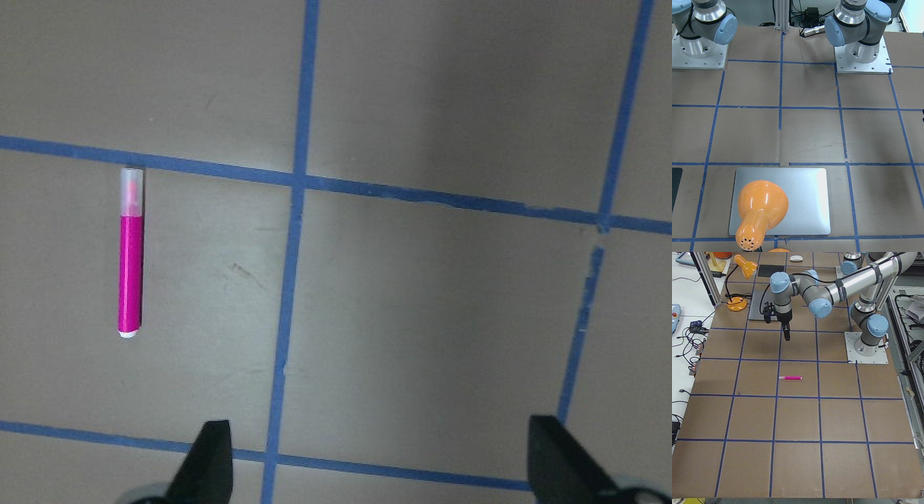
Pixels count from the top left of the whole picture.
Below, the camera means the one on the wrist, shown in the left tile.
**Question:** my fingertips and the pen near (129,262): how far apart (millimetres)?
**Answer:** 288

